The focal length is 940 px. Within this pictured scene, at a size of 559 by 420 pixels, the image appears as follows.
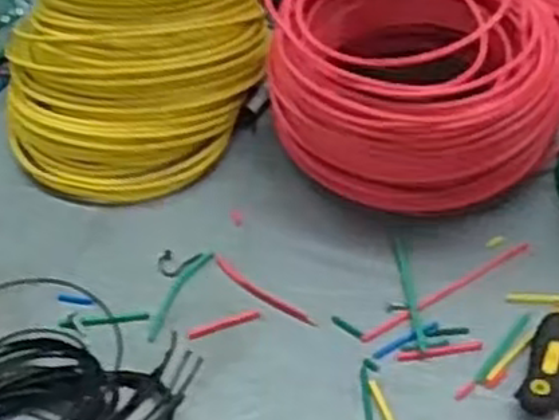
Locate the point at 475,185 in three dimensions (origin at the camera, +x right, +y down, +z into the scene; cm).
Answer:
(12.2, -1.5, 59.8)

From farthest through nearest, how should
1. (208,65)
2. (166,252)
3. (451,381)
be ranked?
(208,65), (166,252), (451,381)

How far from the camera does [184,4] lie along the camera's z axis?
670mm

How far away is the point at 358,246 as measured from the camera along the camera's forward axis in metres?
0.60

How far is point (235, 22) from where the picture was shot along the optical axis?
676mm

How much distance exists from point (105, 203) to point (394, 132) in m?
0.20

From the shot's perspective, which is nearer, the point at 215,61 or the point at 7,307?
the point at 7,307

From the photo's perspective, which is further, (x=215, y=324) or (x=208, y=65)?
(x=208, y=65)

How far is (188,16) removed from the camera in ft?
2.20

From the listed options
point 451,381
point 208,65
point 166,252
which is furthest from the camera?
point 208,65

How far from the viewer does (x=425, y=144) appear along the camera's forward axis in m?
0.57

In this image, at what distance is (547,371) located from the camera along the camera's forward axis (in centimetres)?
50.6

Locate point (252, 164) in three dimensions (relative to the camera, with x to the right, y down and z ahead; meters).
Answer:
(-0.019, -0.031, 0.653)

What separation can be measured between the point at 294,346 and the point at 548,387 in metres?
0.14

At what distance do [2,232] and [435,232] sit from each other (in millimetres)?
278

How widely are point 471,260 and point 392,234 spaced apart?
0.172ft

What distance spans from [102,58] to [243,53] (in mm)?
100

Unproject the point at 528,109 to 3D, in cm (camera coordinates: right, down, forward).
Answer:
(15.2, -6.1, 59.1)

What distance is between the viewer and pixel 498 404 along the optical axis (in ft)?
1.69

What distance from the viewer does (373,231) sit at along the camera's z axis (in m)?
0.61

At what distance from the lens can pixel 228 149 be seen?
0.66 m

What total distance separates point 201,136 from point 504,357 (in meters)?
0.26

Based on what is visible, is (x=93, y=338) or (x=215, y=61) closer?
(x=93, y=338)
